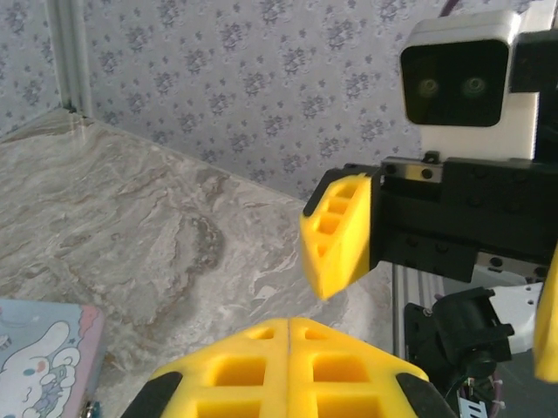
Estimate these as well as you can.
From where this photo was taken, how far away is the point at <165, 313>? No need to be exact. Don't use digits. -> forty-four centimetres
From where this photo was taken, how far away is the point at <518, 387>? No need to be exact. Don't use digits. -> fifty-one centimetres
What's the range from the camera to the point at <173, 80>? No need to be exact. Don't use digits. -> sixty-six centimetres
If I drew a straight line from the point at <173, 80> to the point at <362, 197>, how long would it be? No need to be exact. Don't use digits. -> sixty-one centimetres
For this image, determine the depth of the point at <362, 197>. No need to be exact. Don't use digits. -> seventeen centimetres
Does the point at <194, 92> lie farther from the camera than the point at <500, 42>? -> yes
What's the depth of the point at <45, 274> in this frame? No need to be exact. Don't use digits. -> forty-three centimetres
